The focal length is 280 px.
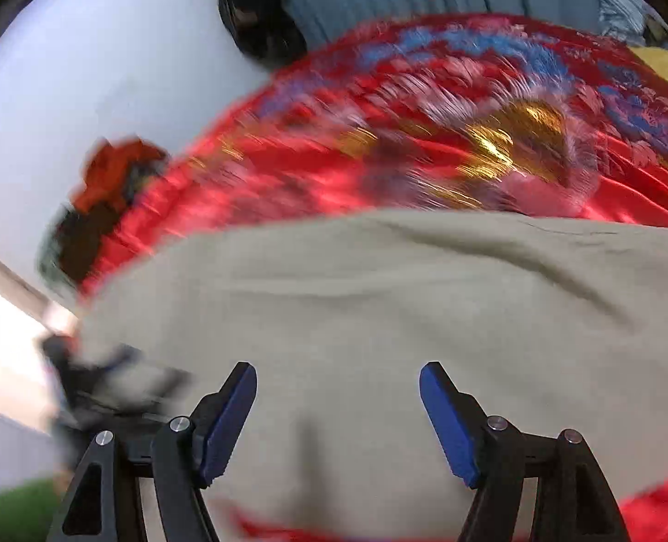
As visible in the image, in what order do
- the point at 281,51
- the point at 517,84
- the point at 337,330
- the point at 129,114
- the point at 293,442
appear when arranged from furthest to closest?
the point at 281,51 > the point at 129,114 > the point at 517,84 > the point at 337,330 > the point at 293,442

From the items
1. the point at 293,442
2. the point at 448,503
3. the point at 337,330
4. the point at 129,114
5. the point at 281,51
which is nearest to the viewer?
the point at 448,503

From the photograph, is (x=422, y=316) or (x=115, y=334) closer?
(x=422, y=316)

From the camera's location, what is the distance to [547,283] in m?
0.104

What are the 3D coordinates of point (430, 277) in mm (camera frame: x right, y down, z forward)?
(46, 3, 130)

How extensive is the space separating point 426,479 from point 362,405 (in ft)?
0.136

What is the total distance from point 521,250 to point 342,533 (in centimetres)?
15.1

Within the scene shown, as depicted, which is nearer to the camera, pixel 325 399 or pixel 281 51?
pixel 325 399

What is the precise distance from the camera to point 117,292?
24.7cm

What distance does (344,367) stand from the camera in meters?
0.119

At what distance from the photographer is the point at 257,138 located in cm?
30.9

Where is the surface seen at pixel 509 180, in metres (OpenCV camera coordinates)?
(0.108, -0.058, 0.146)

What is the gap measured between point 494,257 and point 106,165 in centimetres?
202.3

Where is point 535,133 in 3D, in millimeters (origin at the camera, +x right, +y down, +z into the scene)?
(154, -110, 160)

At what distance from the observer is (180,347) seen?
0.169 meters

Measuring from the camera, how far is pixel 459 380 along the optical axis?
0.100 meters

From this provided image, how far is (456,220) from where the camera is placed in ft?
0.447

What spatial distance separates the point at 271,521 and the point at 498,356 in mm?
124

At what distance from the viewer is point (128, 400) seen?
0.156 m

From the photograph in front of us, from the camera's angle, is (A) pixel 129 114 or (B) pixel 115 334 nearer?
(B) pixel 115 334

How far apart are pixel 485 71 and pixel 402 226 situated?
26.3 centimetres

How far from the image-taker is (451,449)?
0.217 ft

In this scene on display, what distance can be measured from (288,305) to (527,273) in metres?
0.123
